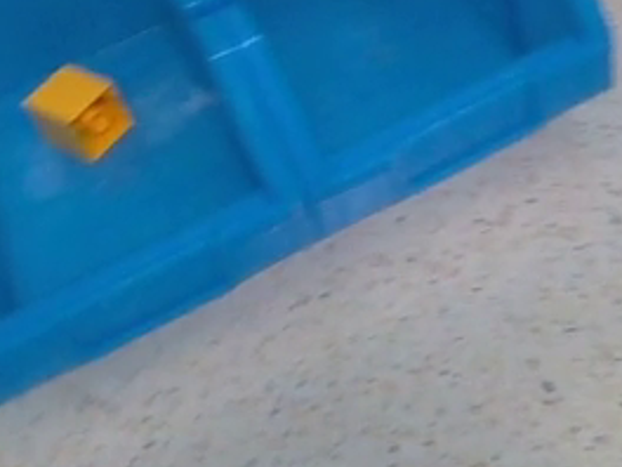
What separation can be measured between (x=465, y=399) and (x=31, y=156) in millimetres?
280

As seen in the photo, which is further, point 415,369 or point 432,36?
point 432,36

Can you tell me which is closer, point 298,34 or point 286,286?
point 286,286

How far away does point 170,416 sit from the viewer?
0.400 m

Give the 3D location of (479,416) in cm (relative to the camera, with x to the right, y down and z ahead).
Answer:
(6.6, 7.0, 36.3)

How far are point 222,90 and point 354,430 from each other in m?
0.144

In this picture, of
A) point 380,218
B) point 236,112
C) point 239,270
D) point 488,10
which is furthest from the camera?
point 488,10

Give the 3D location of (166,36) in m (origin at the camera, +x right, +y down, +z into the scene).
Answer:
(-0.087, -0.118, 0.549)

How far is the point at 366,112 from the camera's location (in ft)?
1.548

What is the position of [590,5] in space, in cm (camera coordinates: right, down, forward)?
(12.1, -9.8, 38.3)

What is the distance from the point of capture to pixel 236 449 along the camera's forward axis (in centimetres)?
38.2

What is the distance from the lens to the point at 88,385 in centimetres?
42.0

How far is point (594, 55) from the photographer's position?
39.2 centimetres

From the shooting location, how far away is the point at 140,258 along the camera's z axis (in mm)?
381

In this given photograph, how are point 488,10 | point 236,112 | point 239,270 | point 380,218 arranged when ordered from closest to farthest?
point 236,112
point 239,270
point 380,218
point 488,10

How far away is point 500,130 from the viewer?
406 mm

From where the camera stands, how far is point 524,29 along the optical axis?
0.443 metres

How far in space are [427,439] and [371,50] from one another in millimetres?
225

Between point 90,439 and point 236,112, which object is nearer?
point 236,112

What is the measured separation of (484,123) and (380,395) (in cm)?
12.3

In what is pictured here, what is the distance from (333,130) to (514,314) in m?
0.141

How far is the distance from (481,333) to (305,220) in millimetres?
87

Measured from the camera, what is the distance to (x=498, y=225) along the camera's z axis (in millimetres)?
413
